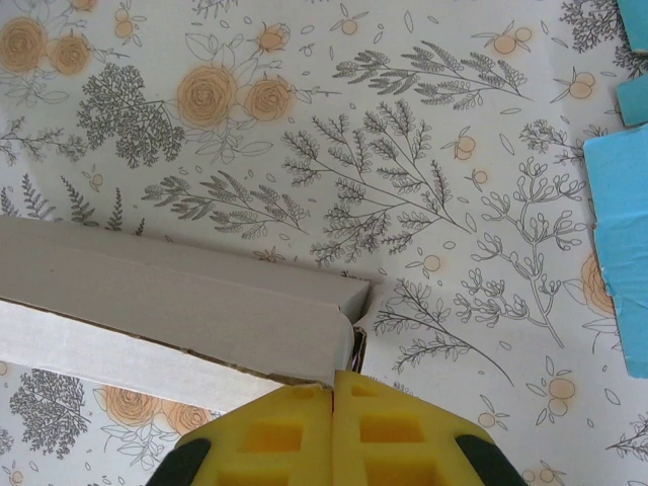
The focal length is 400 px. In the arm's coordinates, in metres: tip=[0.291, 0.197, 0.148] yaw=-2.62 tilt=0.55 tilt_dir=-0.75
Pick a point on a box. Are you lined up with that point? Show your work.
Box: at (194, 326)
Going straight down, the gripper lands at: (371, 324)
Error right in the picture ≈ -0.035 m
Error up in the picture ≈ 0.015 m
Picture right, in the arm's axes = (cos(yaw), sin(yaw)) = (cos(-2.62), sin(-2.62)) = (-0.867, -0.498)
Picture up, in the arm's axes = (-sin(yaw), cos(yaw)) = (0.498, -0.867)
Move = error right × picture right + error up × picture up = -0.035 × (-0.867, -0.498) + 0.015 × (0.498, -0.867) = (0.038, 0.004) m
New position = tip + move = (0.291, 0.197) + (0.038, 0.004) = (0.329, 0.201) m
Distance to move = √(0.038² + 0.004²) = 0.038 m
Lined up (within 0.02 m)? 0.038 ≥ 0.02, so no
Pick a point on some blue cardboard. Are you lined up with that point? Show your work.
Blue cardboard: at (615, 157)
Going straight down, the gripper lands at: (371, 324)
Error right in the picture ≈ 0.125 m
Error up in the picture ≈ 0.084 m
Picture right, in the arm's axes = (cos(yaw), sin(yaw)) = (cos(-2.62), sin(-2.62)) = (-0.867, -0.498)
Picture up, in the arm's axes = (-sin(yaw), cos(yaw)) = (0.498, -0.867)
Move = error right × picture right + error up × picture up = 0.125 × (-0.867, -0.498) + 0.084 × (0.498, -0.867) = (-0.067, -0.135) m
New position = tip + move = (0.291, 0.197) + (-0.067, -0.135) = (0.224, 0.062) m
Distance to move = √((-0.067)² + (-0.135)²) = 0.151 m
Lined up (within 0.02 m)? 0.151 ≥ 0.02, so no
